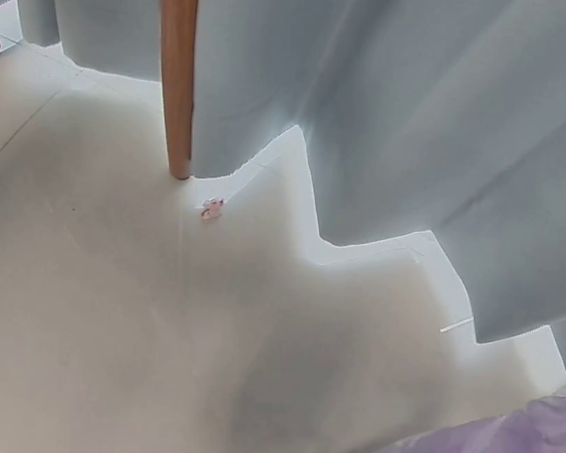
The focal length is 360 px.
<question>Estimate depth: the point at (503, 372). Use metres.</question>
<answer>Its depth is about 0.374 m.</answer>
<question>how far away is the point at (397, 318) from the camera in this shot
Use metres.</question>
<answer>Its depth is about 0.382 m.</answer>
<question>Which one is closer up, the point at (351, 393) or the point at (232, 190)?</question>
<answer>The point at (351, 393), I think.</answer>
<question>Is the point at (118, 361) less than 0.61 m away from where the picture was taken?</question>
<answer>Yes.</answer>
